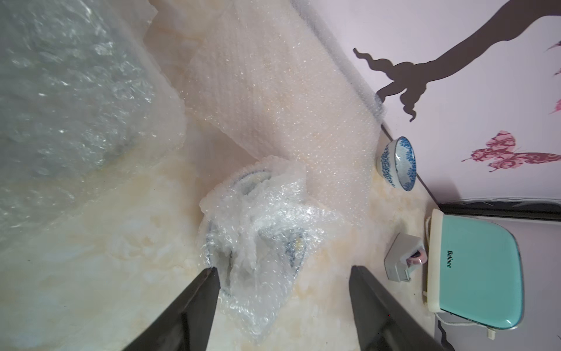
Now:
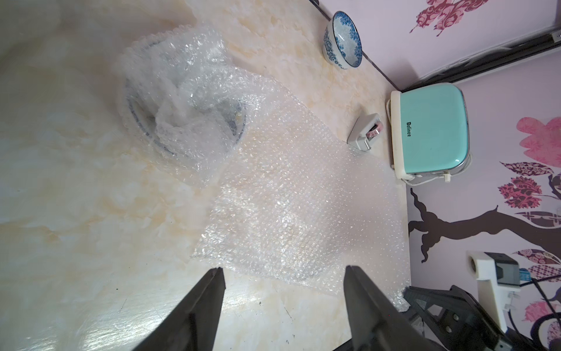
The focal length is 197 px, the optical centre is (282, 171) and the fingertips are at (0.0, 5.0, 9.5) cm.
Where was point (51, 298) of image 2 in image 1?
out of view
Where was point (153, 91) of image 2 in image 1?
[233, 237]
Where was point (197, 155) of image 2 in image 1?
[258, 317]
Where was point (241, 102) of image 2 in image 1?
[304, 232]
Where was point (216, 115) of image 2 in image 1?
[277, 242]
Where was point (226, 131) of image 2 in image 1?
[285, 262]
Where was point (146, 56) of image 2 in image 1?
[236, 195]
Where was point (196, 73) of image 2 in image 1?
[274, 210]
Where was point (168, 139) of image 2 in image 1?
[239, 301]
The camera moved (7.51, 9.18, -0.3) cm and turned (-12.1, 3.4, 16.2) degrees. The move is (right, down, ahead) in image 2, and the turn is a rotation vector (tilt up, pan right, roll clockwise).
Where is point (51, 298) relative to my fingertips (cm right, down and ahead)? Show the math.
Same point in image 1: out of view, so can't triangulate
Depth: about 16.9 cm
Right of the camera: about -19.9 cm
Down from the camera: about 10.3 cm
Offset = (right, down, depth) - fingertips = (-19.9, 10.3, 16.9) - (0.0, 5.0, 9.5) = (-19.9, 5.3, 7.4) cm
Between the fingers? no
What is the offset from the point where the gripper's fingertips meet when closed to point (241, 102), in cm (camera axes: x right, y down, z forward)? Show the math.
Same point in image 1: (304, 232)
Lens distortion: small, but non-square pixels can throw off triangulation
Depth: about 24.2 cm
Right of the camera: about -5.0 cm
Down from the camera: about -7.9 cm
Offset = (right, down, depth) - fingertips = (-5.0, -7.9, 24.2) - (0.0, 5.0, 9.5) = (-5.0, -12.9, 14.7) cm
Between the fingers? no
